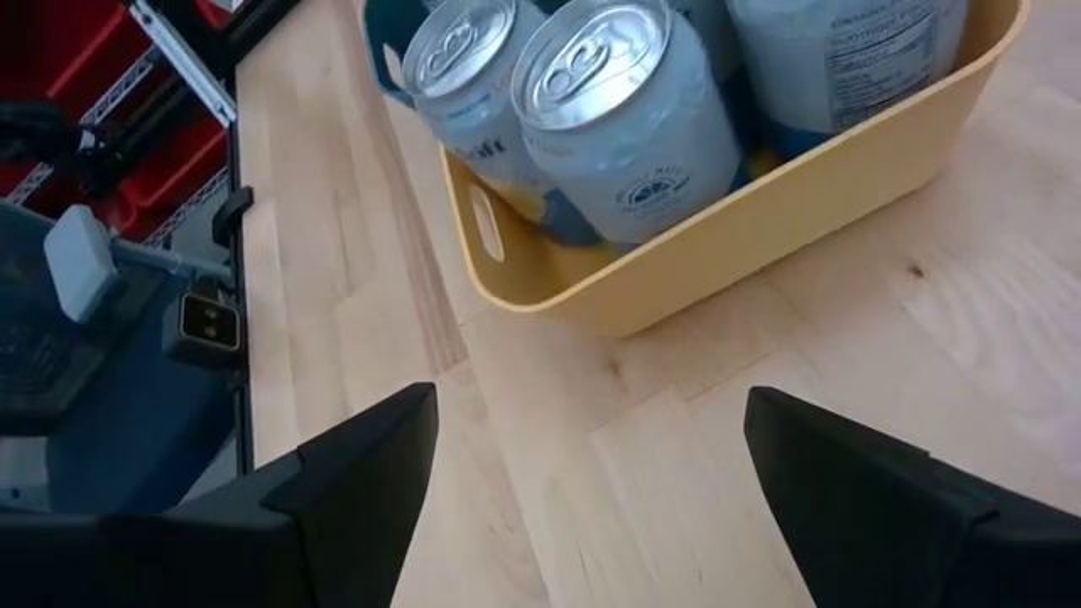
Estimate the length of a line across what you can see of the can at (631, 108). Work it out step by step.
Actual size ≈ 5.9 cm
Edges: (538, 162), (708, 65)
Size in the image = √((708 - 538)² + (162 - 65)²) = 196 px
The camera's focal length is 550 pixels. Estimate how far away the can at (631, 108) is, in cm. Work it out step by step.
Depth = focal length · actual size / size in the image = 550 · 5.9 / 196 = 16.6 cm
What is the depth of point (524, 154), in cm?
22.0
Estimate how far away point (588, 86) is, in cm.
16.5
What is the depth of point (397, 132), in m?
0.436
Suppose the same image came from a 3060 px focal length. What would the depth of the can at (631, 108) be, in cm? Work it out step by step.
Depth = focal length · actual size / size in the image = 3060 · 5.9 / 196 = 92.1 cm
